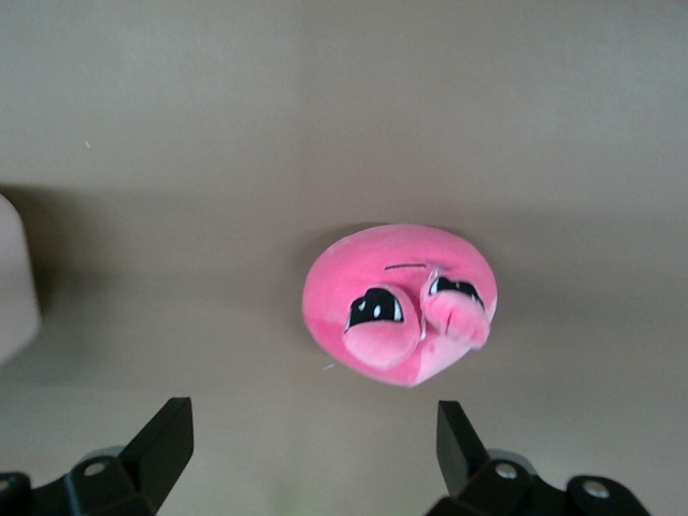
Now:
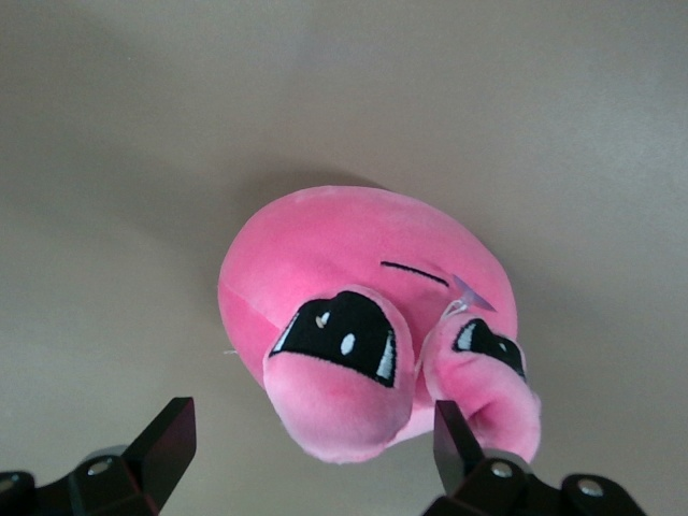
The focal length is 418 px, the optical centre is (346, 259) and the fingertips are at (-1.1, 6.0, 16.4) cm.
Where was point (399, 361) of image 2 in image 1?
[403, 310]
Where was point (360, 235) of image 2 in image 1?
[369, 258]
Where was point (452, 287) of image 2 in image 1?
[427, 266]
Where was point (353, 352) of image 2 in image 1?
[380, 313]
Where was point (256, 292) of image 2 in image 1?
[327, 312]
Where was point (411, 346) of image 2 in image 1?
[409, 302]
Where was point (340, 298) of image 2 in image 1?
[367, 293]
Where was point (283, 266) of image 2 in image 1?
[335, 291]
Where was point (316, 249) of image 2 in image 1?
[349, 275]
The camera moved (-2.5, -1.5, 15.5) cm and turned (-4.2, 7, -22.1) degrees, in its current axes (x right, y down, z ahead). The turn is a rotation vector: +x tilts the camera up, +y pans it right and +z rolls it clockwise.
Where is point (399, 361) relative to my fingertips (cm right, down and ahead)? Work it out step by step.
Match in image 1: (403, 310)
Lens distortion: small
With the camera's turn undone = (403, 310) rotated by (4.2, -7, 22.1) degrees = (335, 287)
Parallax in y = 287 - 361 = -74 px
Pixels from centre = 287 - 259 = 28 px
Depth = (focal length × move down - pixels from centre × move ahead) / parallax = (418 × (-1.5) - 28 × 15.5) / (-74) = (-627 - 434) / (-74) = -1061 / (-74) = 14.3 cm
Right of the camera = (x - centre x) × depth / focal length = (399 - 346) × 14.3 / 418 = 1.8 cm
Down from the camera = (y - centre y) × depth / focal length = (361 - 259) × 14.3 / 418 = 3.5 cm
Offset = (right, down, depth) - fingertips = (1.8, 3.5, 14.3) - (-1.1, 6.0, 16.4) = (2.9, -2.5, -2.1) cm
Would the fingertips close on that exact spot? no
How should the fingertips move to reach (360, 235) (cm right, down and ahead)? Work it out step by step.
Match in image 1: (369, 258)
Lens distortion: small
With the camera's turn undone = (369, 258) rotated by (4.2, -7, 22.1) degrees = (324, 227)
Parallax in x = 324 - 360 = -36 px
Pixels from centre = 324 - 346 = -22 px
Depth = (focal length × move right - pixels from centre × move ahead) / parallax = (418 × (-2.5) - (-22) × 15.5) / (-36) = (-1045 - (-341)) / (-36) = -704 / (-36) = 19.6 cm
Right of the camera = (x - centre x) × depth / focal length = (360 - 346) × 19.6 / 418 = 0.7 cm
Down from the camera = (y - centre y) × depth / focal length = (235 - 259) × 19.6 / 418 = -1.1 cm
Offset = (right, down, depth) - fingertips = (0.7, -1.1, 19.6) - (-1.1, 6.0, 16.4) = (1.8, -7.1, 3.2) cm
Would the fingertips close on that exact spot? no
